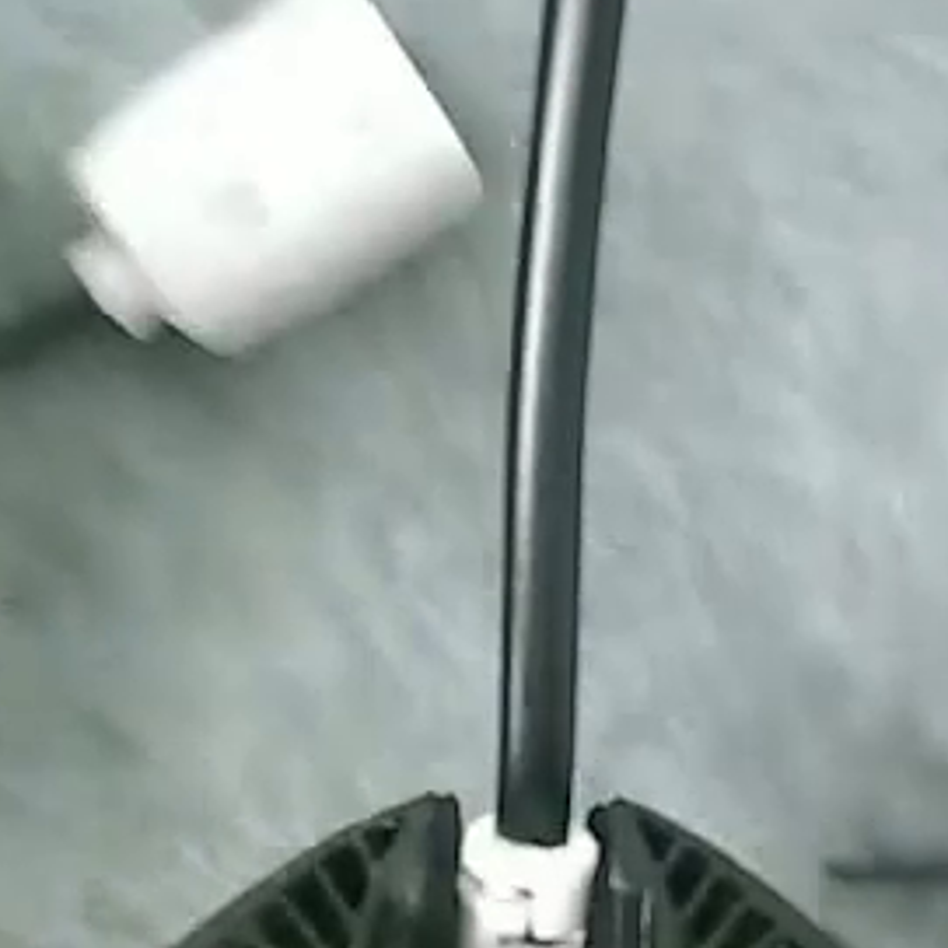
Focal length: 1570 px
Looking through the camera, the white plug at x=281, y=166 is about 21.7 cm away.
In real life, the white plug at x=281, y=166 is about 5.5 cm long.
